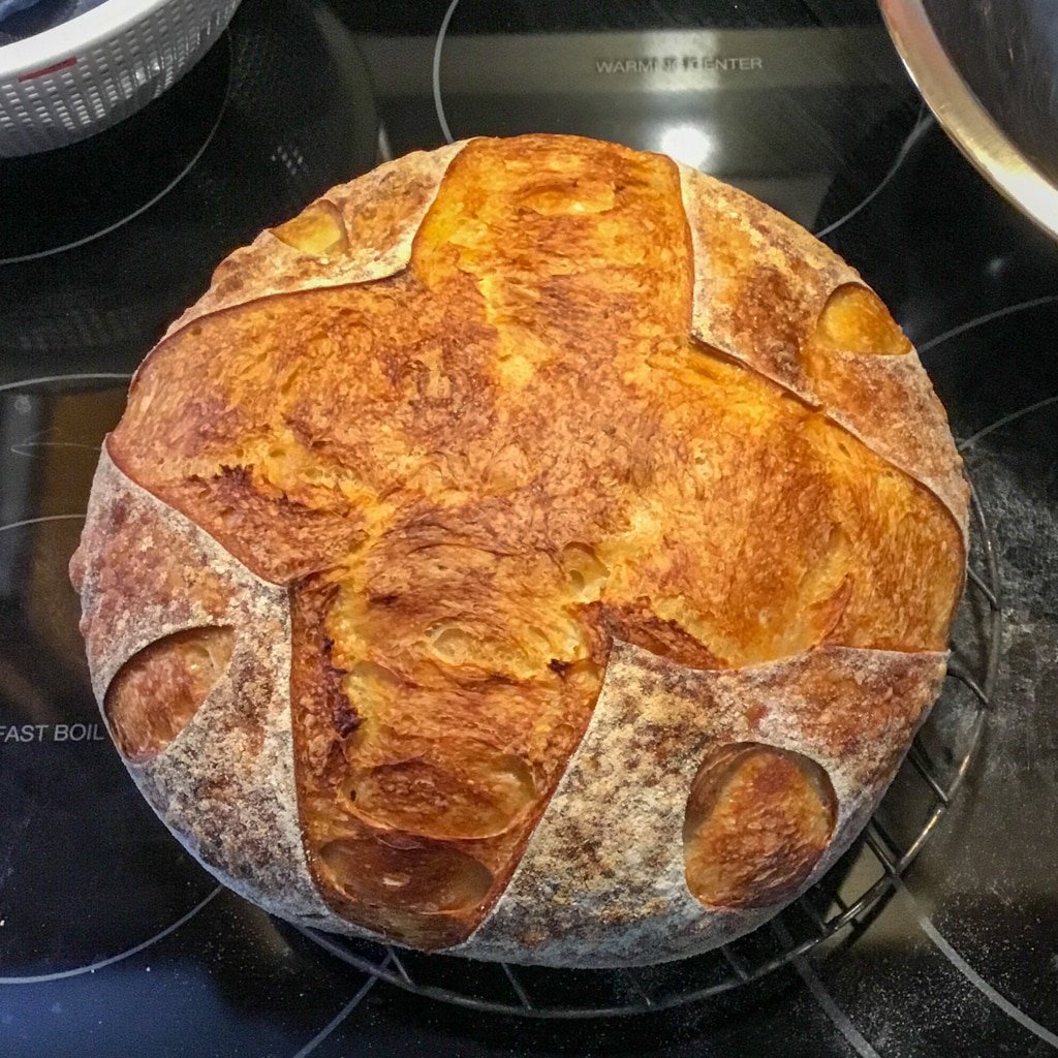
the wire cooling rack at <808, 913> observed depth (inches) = 21.2
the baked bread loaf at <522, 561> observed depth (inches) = 17.8
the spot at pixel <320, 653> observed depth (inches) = 17.9
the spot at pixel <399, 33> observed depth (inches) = 26.3
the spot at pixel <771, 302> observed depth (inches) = 18.9
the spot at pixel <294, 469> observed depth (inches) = 18.4
